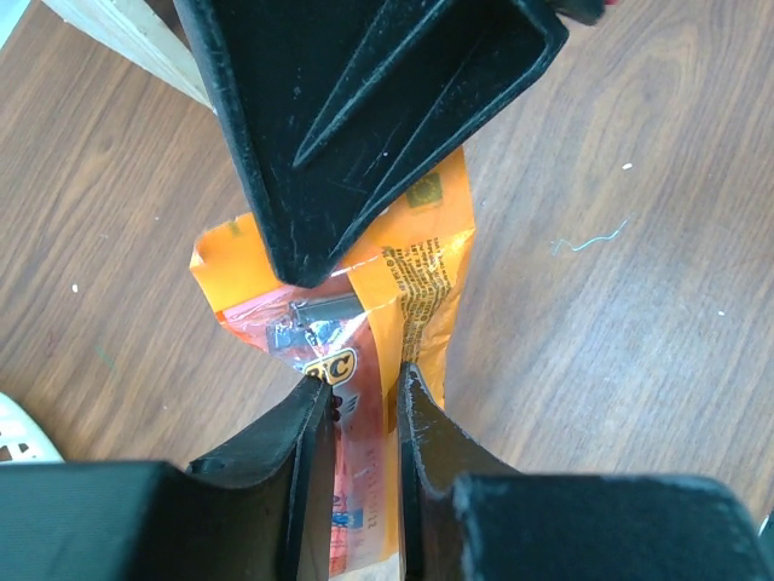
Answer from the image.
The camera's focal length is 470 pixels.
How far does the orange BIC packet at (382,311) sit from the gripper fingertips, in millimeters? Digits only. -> 34
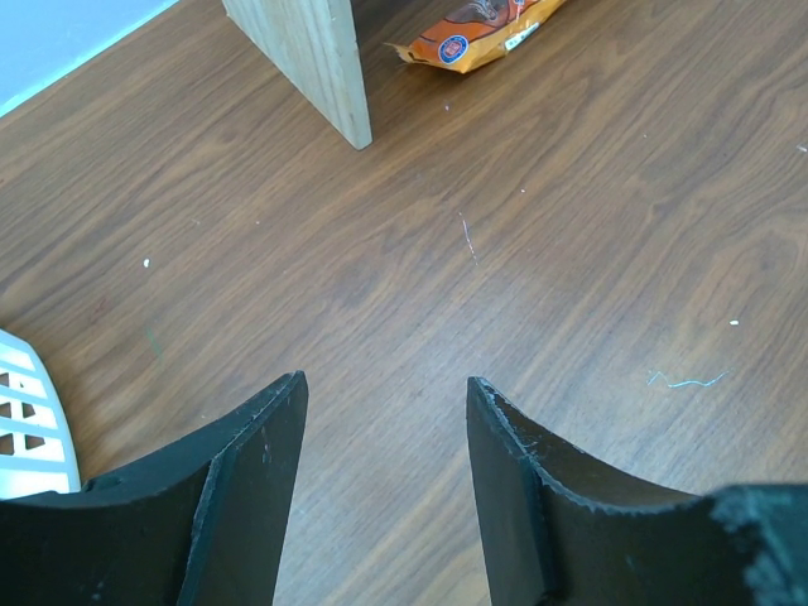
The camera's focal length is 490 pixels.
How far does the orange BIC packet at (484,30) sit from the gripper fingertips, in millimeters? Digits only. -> 353
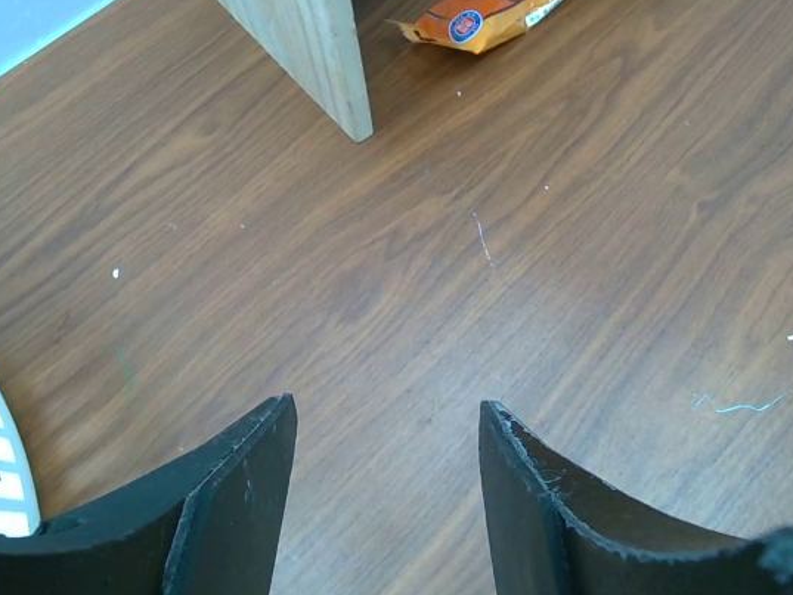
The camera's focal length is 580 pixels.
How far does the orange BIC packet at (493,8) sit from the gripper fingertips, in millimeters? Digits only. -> 354
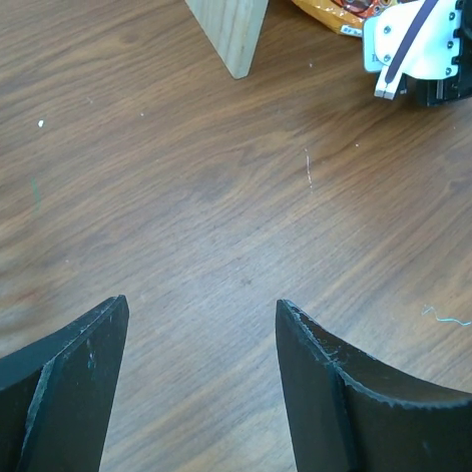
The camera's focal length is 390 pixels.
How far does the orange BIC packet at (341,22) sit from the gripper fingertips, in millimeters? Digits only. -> 376
